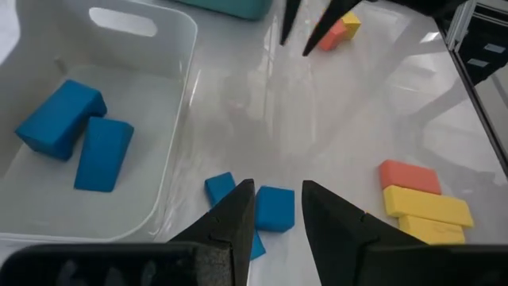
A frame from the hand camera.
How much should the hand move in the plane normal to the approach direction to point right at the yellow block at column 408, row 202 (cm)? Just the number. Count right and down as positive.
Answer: [15.3, 9.6]
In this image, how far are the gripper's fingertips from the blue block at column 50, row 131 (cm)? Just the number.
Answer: 19.7
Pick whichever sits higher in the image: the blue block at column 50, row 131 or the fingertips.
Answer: The blue block at column 50, row 131.
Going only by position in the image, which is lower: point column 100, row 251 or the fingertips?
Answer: Point column 100, row 251.
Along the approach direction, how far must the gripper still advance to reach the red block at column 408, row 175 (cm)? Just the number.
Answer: 16.3
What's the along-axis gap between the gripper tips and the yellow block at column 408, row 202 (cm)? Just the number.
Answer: 14.2
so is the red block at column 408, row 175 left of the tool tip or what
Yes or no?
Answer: No.
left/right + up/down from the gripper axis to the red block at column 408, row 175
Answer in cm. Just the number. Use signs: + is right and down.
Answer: [16.1, 7.5]
